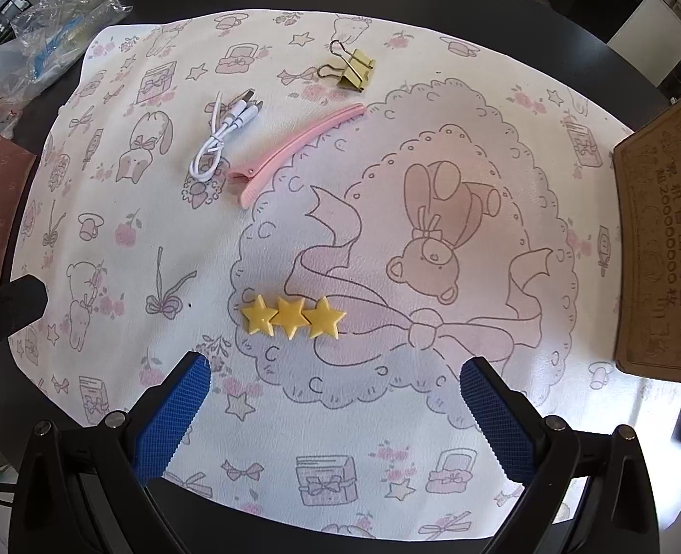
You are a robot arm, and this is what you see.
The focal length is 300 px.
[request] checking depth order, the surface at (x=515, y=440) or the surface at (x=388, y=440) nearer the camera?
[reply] the surface at (x=515, y=440)
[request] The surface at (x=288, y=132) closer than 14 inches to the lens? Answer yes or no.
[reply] yes
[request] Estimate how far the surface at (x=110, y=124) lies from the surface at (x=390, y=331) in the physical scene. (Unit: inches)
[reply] 10.8 inches
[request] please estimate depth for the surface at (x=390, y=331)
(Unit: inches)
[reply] 6.3 inches
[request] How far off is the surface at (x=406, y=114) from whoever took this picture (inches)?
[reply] 6.7 inches
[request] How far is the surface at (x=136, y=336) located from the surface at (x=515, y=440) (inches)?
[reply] 8.0 inches
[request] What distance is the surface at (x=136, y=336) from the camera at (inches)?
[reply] 6.3 inches
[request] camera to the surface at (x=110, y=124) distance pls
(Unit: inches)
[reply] 7.0 inches
